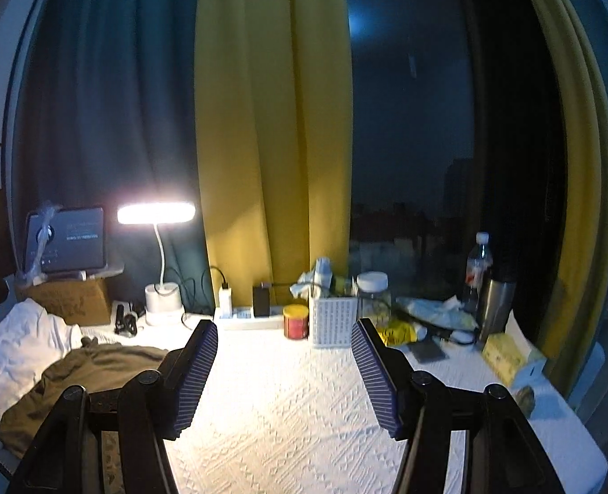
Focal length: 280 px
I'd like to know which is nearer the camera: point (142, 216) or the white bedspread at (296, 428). white bedspread at (296, 428)
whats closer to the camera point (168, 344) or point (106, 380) point (106, 380)
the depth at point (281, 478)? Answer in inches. 9.7
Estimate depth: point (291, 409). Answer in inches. 14.5
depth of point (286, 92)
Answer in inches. 20.6
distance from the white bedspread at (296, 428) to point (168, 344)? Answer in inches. 13.1
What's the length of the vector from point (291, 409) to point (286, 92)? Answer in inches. 23.7
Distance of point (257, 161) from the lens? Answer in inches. 19.8
